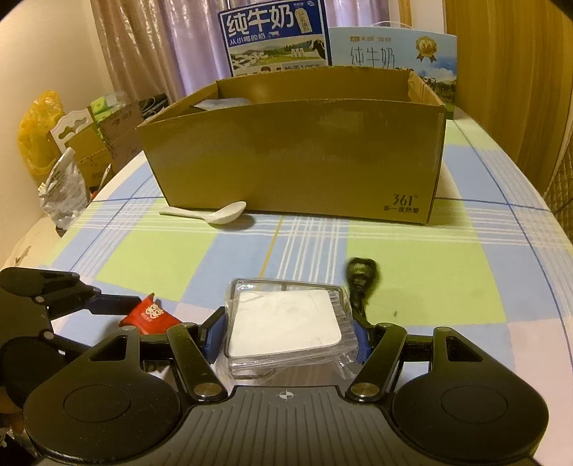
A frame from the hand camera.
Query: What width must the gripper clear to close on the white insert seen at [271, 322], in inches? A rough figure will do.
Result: 2 in
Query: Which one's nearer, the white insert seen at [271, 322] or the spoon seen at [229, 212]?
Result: The white insert
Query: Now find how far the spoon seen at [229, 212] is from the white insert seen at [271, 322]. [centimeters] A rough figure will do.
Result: 20 cm
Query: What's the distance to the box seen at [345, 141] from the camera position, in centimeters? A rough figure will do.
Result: 22 cm
